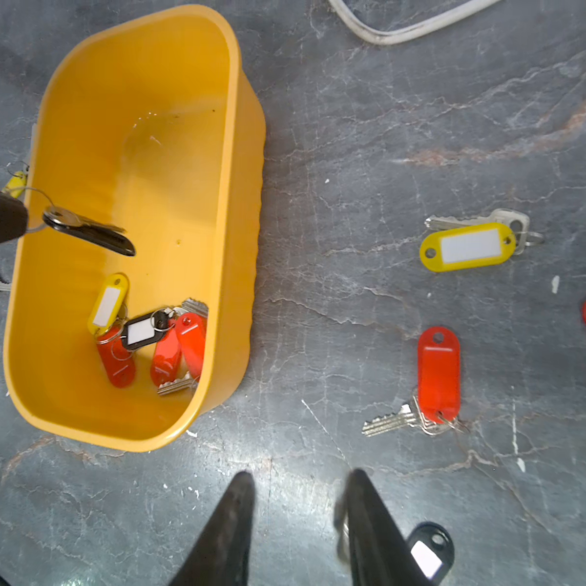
Question: Suppose the black tag at pixel (429,550) and a cup placed at the exact middle of the image trade positions. Which way does the cup travel, left or right?
Answer: right

Question: To set a sponge in the same half of the image as the black tag at pixel (429,550), should the robot put it in the left or right half?
Answer: right

